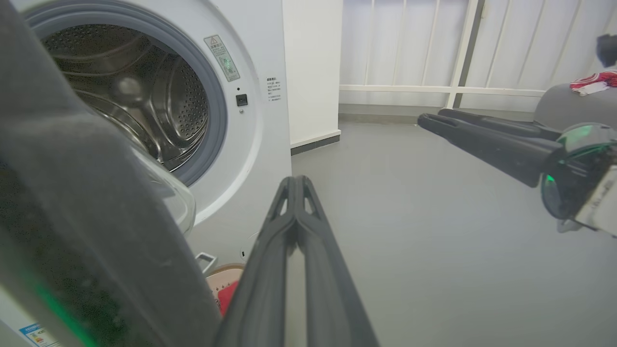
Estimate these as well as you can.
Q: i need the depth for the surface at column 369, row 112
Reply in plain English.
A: The camera is 1.87m from the surface at column 369, row 112.
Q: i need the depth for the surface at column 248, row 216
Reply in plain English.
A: The camera is 0.59m from the surface at column 248, row 216.
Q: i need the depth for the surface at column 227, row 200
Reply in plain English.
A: The camera is 0.54m from the surface at column 227, row 200.
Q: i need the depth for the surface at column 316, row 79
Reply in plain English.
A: The camera is 1.22m from the surface at column 316, row 79.
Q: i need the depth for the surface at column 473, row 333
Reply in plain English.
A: The camera is 0.51m from the surface at column 473, row 333.
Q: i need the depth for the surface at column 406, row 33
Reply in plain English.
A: The camera is 1.56m from the surface at column 406, row 33.
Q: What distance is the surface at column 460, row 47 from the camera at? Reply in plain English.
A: Close to 1.47m.
